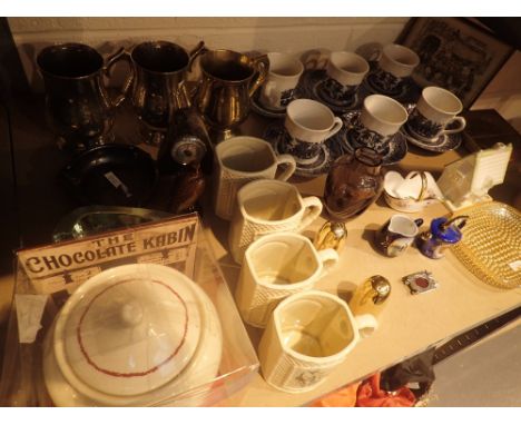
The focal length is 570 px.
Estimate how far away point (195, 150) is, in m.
0.73
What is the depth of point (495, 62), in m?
0.95
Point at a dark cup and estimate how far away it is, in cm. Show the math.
Location: (78, 95)
Endpoints: (67, 43), (89, 147)
Span in pixels = √((89 − 67)² + (147 − 43)²) = 106 px
Real span ≈ 13.7 cm
Depth = focal length × real span ÷ span in pixels = 570 × 13.7 ÷ 106 = 73.7 cm
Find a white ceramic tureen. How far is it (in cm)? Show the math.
Location: (133, 339)
Endpoints: (43, 362), (217, 319)
Span in pixels = √((217 − 43)² + (362 − 319)²) = 179 px
Real span ≈ 16.6 cm
Depth = focal length × real span ÷ span in pixels = 570 × 16.6 ÷ 179 = 52.9 cm
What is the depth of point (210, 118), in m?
0.82
